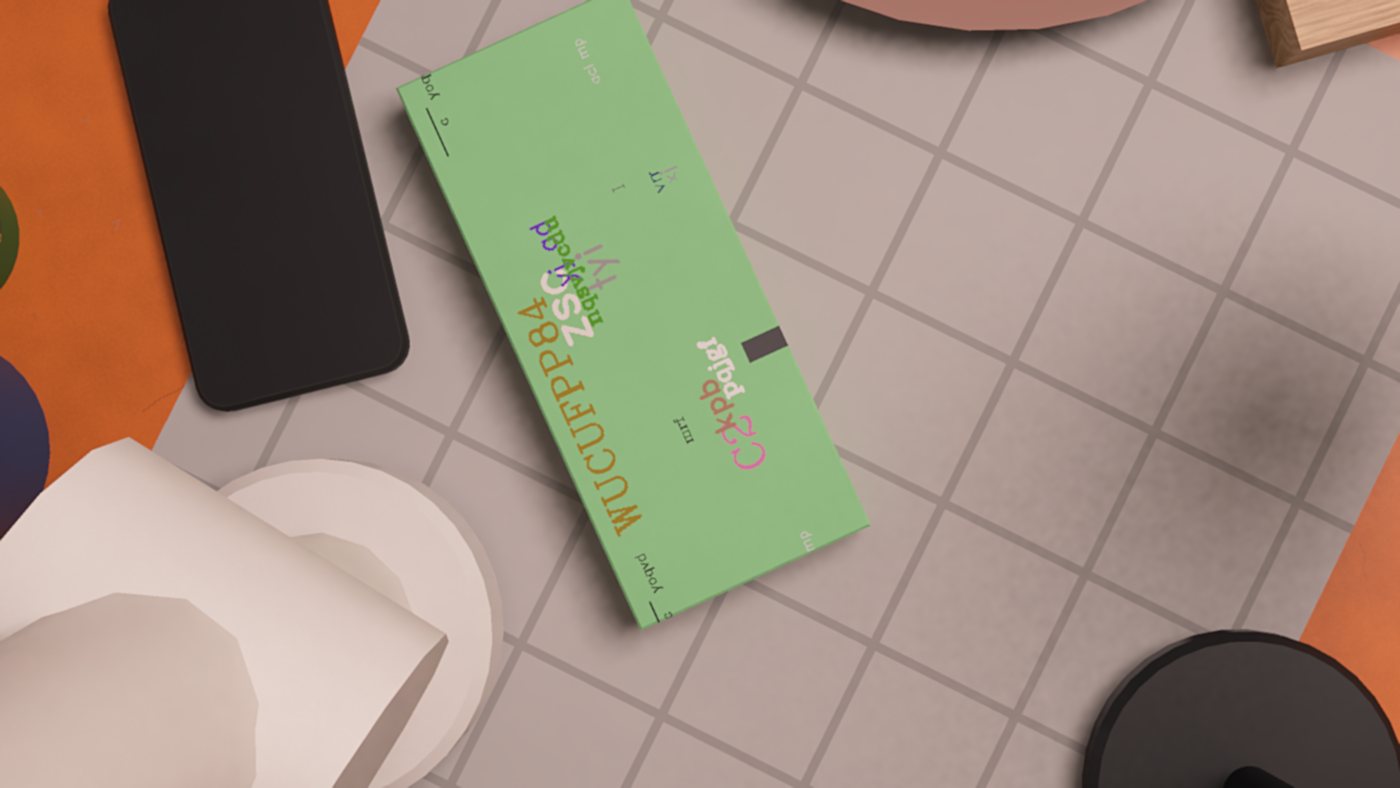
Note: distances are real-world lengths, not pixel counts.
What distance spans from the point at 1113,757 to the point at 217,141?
0.350 m

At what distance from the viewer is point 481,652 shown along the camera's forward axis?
533 millimetres

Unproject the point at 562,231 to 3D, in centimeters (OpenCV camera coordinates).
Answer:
(-4.3, -5.1, 54.8)

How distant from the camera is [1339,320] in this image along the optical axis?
566 millimetres

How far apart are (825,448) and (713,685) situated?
0.088 metres

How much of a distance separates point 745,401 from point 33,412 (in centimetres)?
23.1

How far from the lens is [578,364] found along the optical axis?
546 millimetres

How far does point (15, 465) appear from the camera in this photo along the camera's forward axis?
54.4 centimetres

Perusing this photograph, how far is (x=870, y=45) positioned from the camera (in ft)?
1.878

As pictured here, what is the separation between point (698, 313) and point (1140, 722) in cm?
19.0

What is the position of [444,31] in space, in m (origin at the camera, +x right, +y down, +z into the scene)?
(-0.085, -0.120, 0.575)

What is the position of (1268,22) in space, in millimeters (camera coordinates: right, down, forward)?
(185, -121, 565)

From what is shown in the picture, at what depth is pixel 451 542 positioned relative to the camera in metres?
0.534

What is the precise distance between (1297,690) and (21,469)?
0.409 m

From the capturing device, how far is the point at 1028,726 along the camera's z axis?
0.562 m

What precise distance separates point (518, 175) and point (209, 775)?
250 millimetres

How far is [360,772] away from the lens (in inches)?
16.20

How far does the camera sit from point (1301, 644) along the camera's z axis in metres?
0.550

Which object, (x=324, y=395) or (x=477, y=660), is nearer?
(x=477, y=660)
